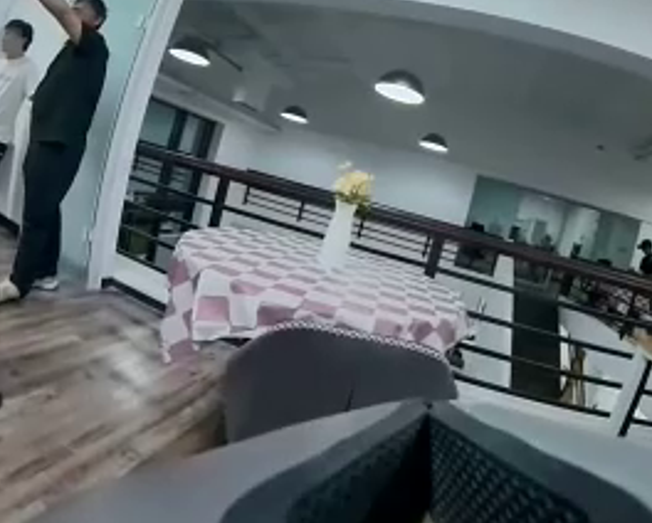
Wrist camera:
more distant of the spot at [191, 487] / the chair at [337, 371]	chair at [337, 371]
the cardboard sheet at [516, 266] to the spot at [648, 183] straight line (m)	no cardboard sheet in view
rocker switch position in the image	not in frame
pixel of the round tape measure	not in the image
